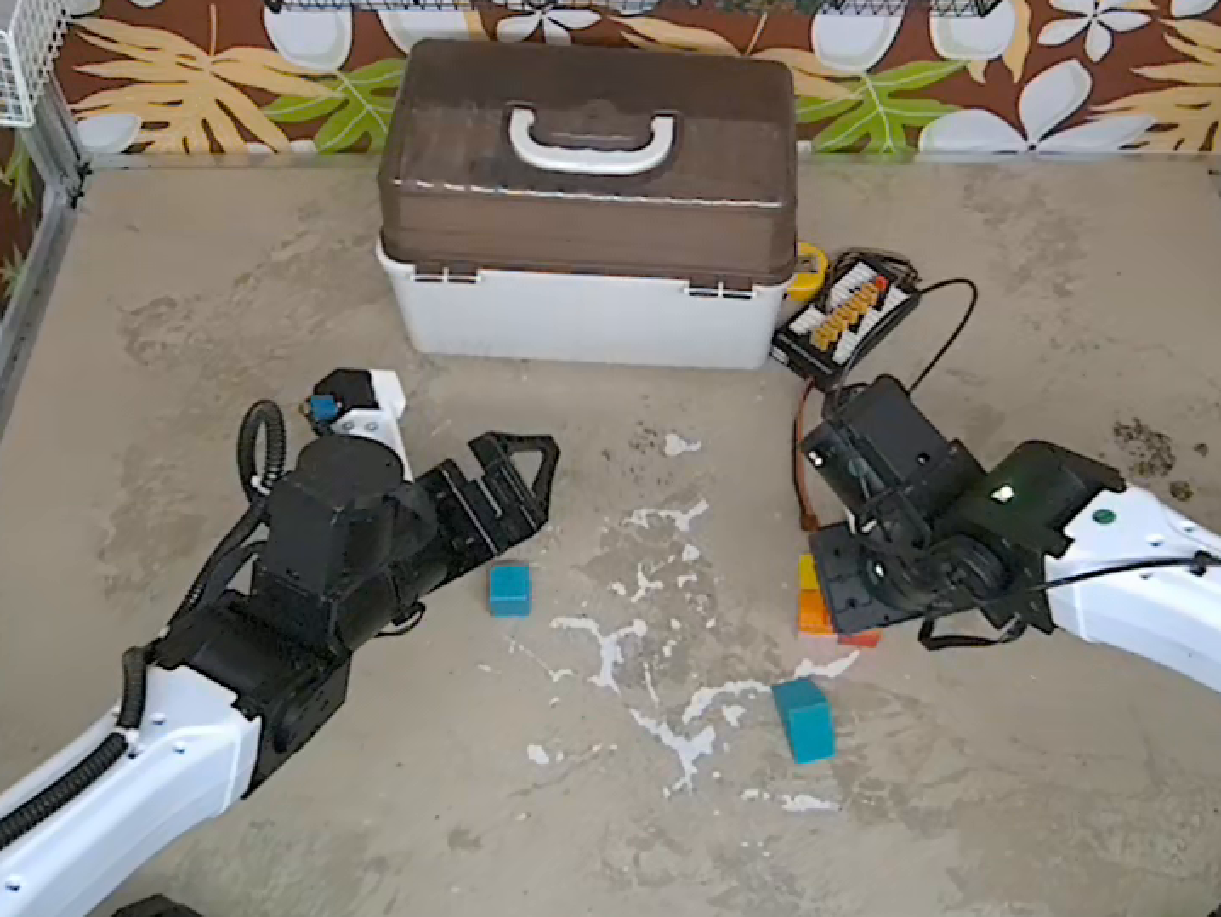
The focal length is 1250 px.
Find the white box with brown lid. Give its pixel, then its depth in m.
(536, 201), 0.908 m
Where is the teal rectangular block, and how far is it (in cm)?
(806, 717), 88.3 cm
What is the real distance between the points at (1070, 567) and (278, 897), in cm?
56.1
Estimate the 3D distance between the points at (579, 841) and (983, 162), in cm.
76.4
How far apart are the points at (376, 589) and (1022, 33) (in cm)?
80.8
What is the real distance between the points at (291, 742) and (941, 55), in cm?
85.7
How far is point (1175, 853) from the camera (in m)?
0.832
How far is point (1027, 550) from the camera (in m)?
0.574
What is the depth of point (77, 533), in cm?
98.0
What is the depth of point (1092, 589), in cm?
55.7
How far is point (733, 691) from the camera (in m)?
0.898
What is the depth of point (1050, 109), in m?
1.231
